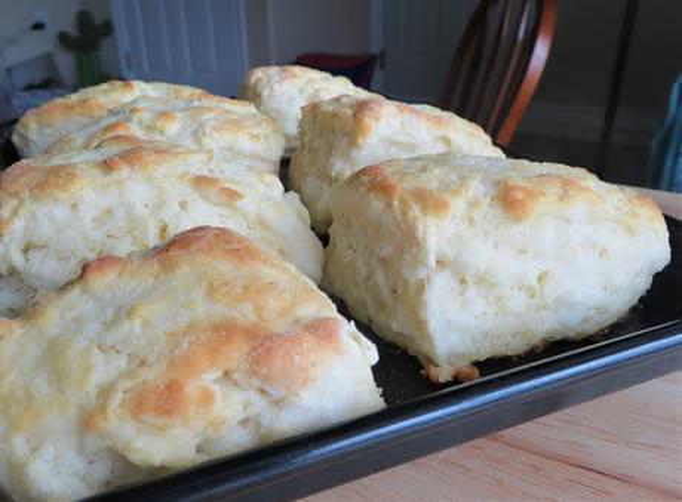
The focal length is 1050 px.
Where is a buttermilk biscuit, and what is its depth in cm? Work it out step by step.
Pixel: (487, 255)
Edges: (326, 258), (667, 252)
Size in the image = √((667 − 326)² + (258 − 252)²) = 341 px
Actual size ≈ 8.0 cm
Depth = focal length × actual size / size in the image = 1050 × 8.0 / 341 = 24.6 cm
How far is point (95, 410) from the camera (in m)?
0.219
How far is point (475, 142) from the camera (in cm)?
28.4
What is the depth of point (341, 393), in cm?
22.4
